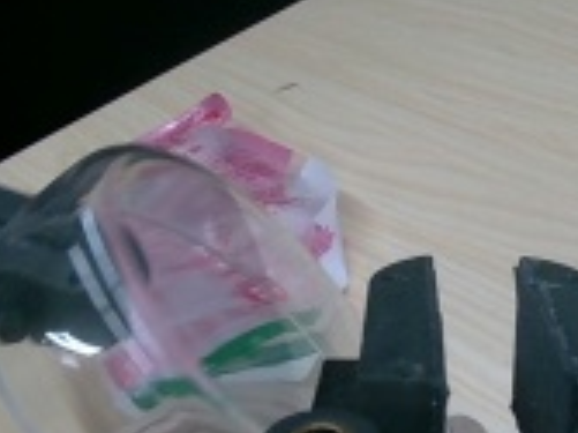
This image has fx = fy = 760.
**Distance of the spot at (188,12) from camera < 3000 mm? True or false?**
True.

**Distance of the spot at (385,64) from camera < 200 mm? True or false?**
False.

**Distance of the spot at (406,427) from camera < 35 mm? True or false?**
False.

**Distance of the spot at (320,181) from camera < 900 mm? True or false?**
True.

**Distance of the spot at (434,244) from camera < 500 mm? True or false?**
True.

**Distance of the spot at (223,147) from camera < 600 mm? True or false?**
True.

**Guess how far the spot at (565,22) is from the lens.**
Around 485 mm.

